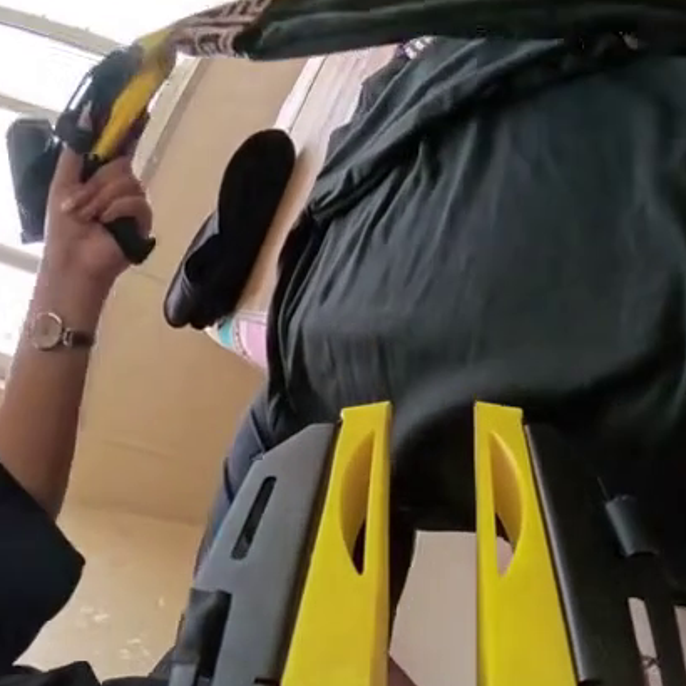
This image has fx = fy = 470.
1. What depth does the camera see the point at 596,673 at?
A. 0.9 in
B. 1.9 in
B
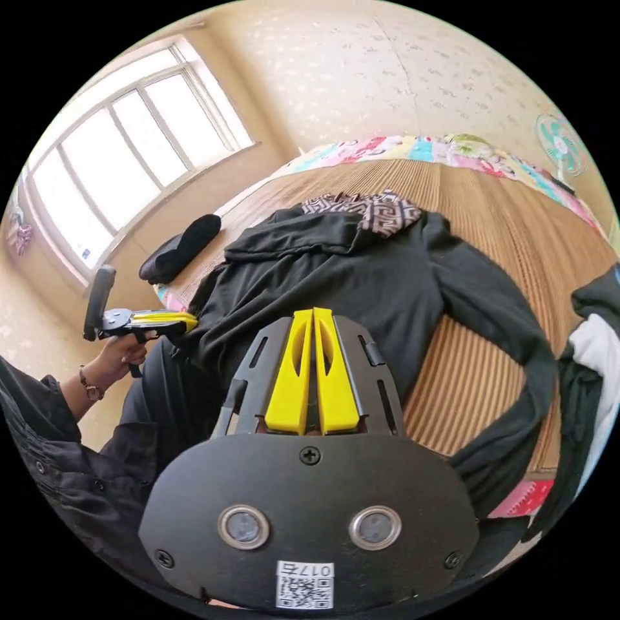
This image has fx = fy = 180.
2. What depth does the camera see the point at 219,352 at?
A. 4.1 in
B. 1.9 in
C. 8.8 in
C
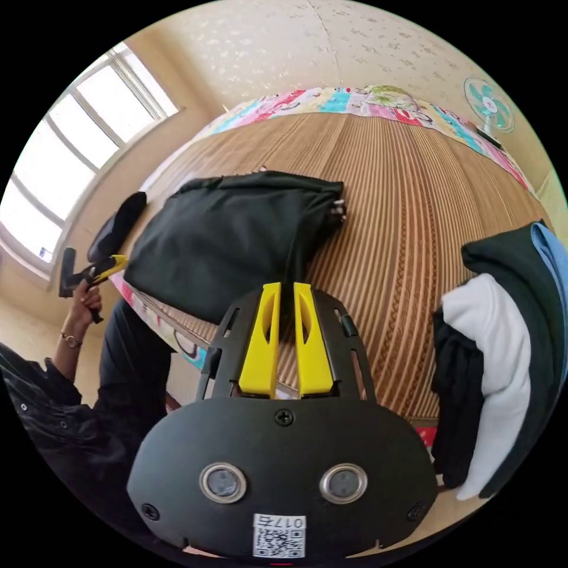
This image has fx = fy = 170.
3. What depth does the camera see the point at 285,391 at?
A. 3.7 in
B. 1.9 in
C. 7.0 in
C
